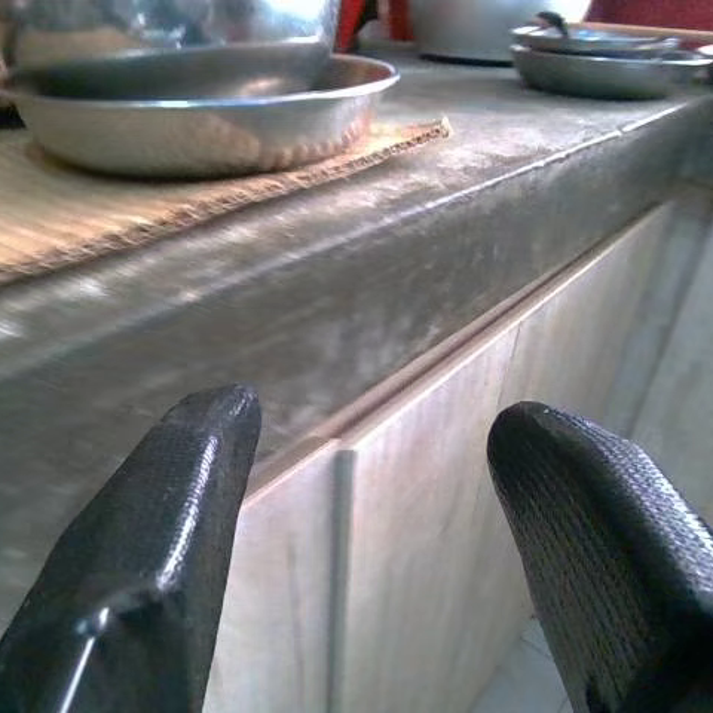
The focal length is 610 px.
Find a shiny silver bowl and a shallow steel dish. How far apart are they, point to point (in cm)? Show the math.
Shiny silver bowl: at (208, 137), depth ≈ 20.3 cm
Shallow steel dish: at (578, 75), depth ≈ 47.0 cm
Difference across the image ≈ 27.8 cm
Depth difference = 47.0 − 20.3 = 26.7 cm
Total distance = √(difference across the image² + depth difference²) = √(27.8² + 26.7²) = 38.5 cm
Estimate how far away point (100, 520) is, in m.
0.063
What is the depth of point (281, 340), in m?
0.196
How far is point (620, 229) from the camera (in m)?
0.463
